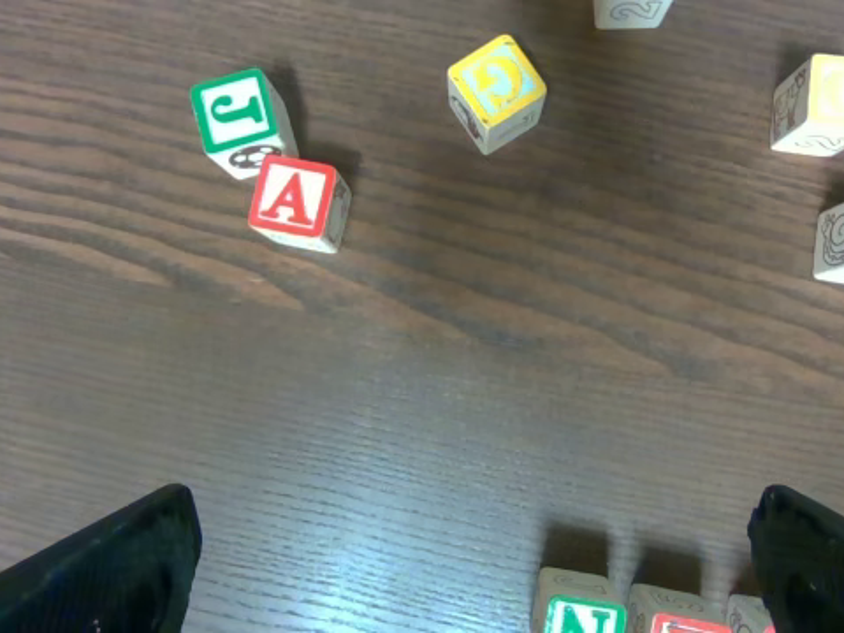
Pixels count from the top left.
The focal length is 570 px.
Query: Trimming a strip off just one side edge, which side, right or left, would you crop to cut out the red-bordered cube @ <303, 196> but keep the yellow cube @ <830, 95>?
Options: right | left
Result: left
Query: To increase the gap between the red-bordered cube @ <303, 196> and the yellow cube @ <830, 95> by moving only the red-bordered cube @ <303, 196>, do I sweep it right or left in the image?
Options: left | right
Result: left
